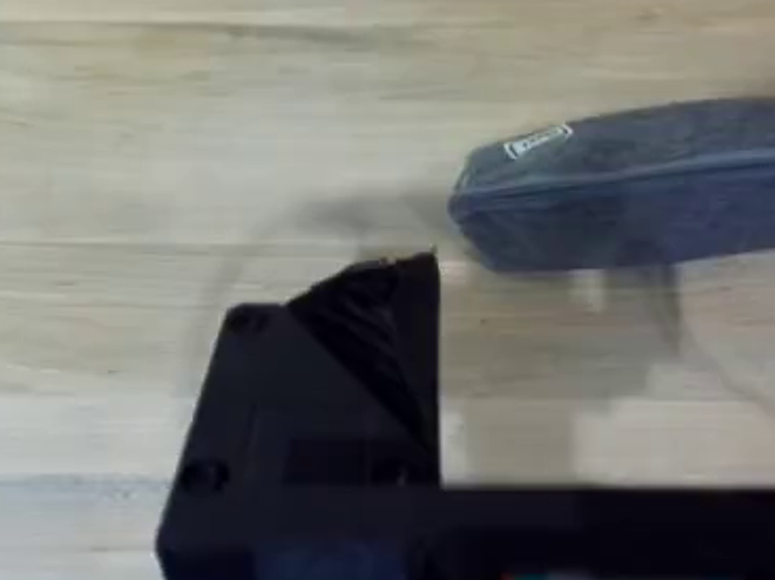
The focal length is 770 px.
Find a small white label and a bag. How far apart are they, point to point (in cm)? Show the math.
Small white label: at (562, 132), depth: about 43.0 cm
Bag: at (697, 178), depth: about 39.1 cm
Gap in the image plane: about 6.8 cm
Depth gap = 43.0 - 39.1 = 3.9 cm
Distance = sqrt(gap in the image plane^2 + depth gap^2) = sqrt(6.8^2 + 3.9^2) = 7.8 cm
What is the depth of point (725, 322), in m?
0.47
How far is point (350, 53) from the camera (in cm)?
47.9
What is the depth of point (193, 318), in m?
0.47
